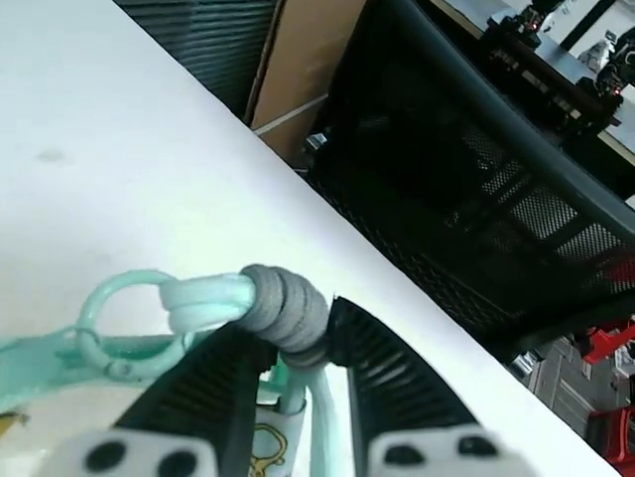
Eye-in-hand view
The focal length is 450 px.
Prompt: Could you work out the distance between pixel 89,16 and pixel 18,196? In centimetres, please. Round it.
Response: Somewhere around 29 cm.

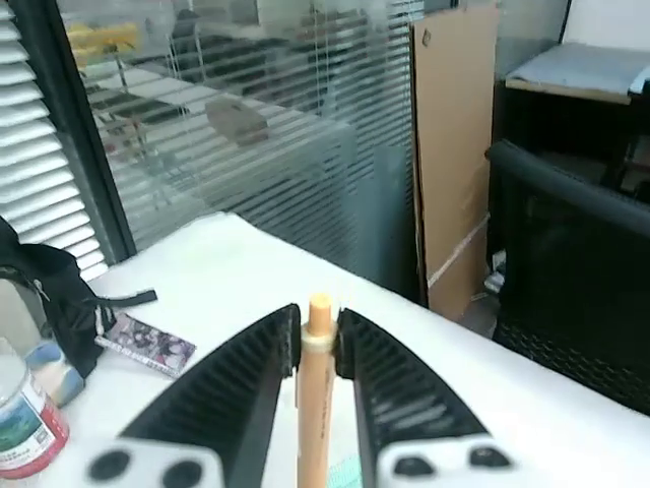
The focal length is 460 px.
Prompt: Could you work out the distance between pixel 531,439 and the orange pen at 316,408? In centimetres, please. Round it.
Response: Somewhere around 39 cm.

